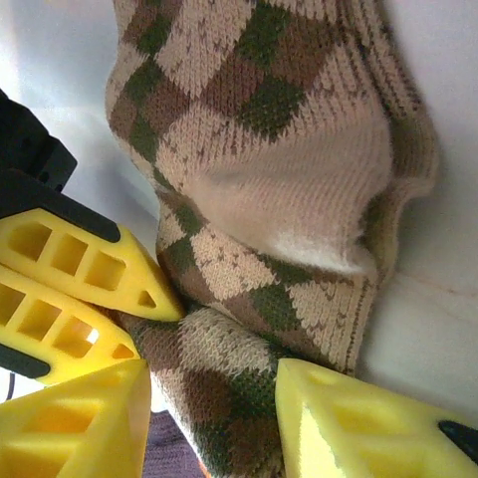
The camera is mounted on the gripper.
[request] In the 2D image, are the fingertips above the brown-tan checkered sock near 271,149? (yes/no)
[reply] no
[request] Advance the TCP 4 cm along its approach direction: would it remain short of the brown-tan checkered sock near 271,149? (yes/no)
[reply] no
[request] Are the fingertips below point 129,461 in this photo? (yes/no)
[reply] no
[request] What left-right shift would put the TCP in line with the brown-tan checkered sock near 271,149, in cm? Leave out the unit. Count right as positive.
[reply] 1.2
